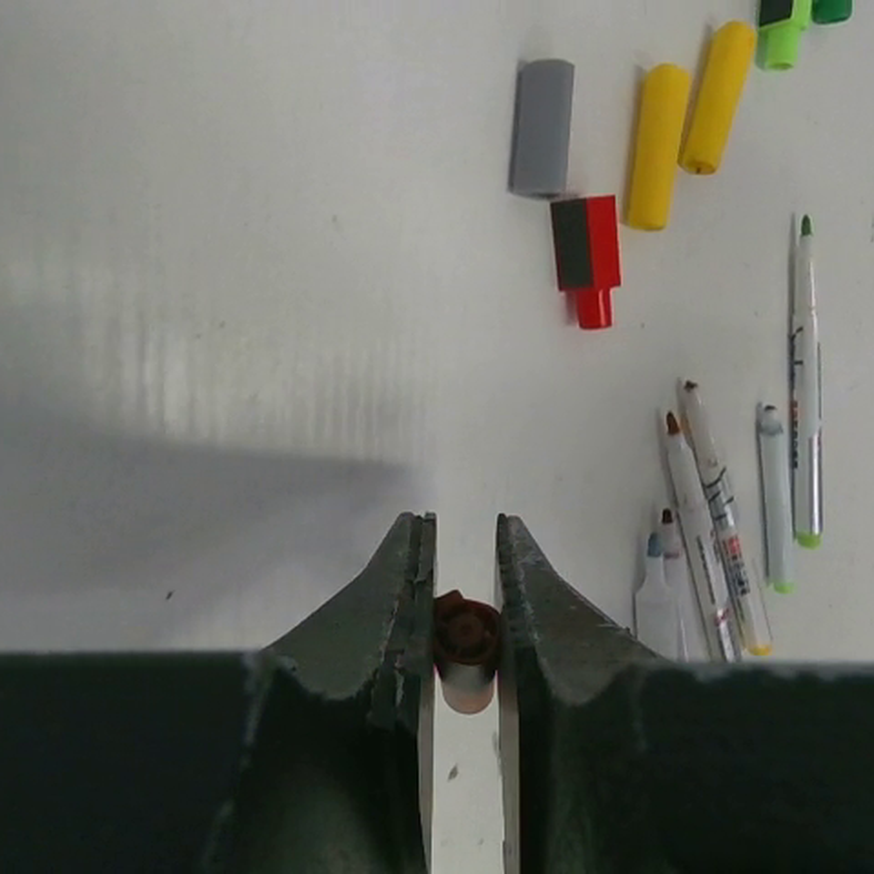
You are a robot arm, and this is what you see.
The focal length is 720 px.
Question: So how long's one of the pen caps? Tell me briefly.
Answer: 43 millimetres end to end.

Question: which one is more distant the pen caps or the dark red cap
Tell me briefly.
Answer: The pen caps, by depth.

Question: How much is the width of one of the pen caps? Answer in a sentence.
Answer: I'd put it at 13 millimetres.

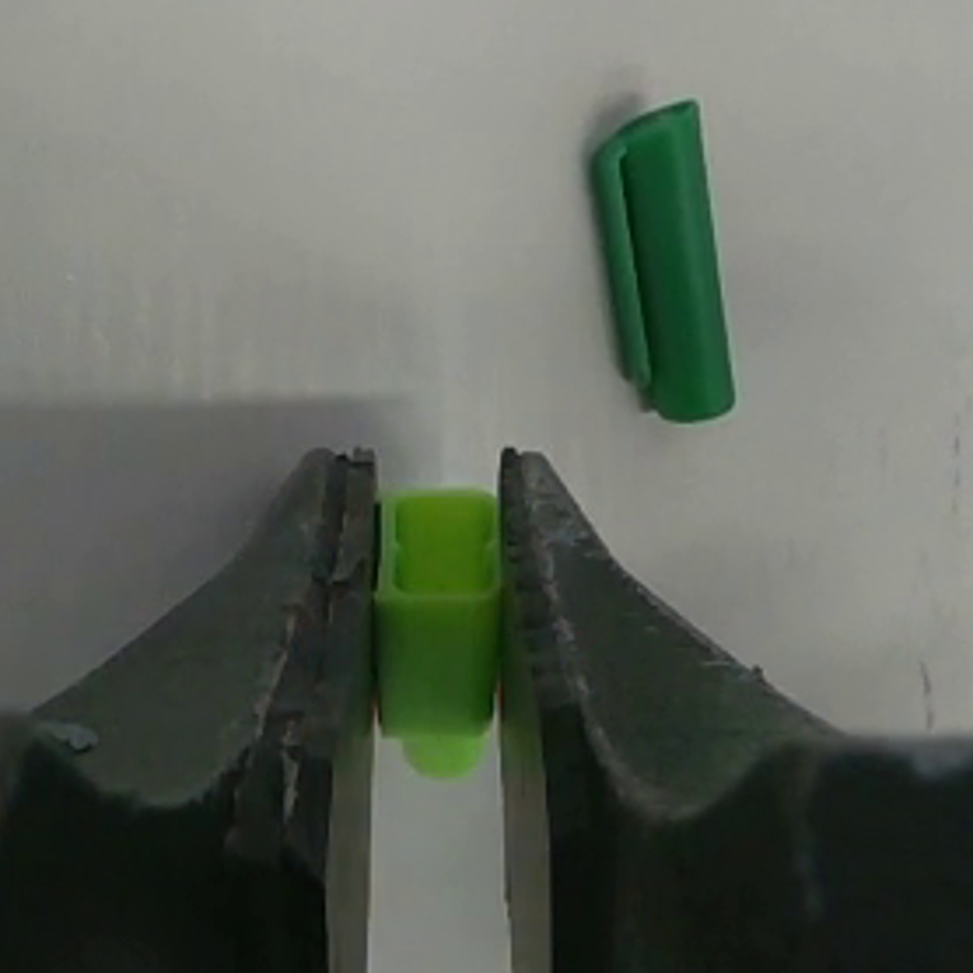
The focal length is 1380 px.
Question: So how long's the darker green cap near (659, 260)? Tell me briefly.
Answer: 41 millimetres end to end.

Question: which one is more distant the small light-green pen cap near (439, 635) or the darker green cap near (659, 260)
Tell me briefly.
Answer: The darker green cap, by depth.

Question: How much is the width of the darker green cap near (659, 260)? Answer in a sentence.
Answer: I'd put it at 14 millimetres.

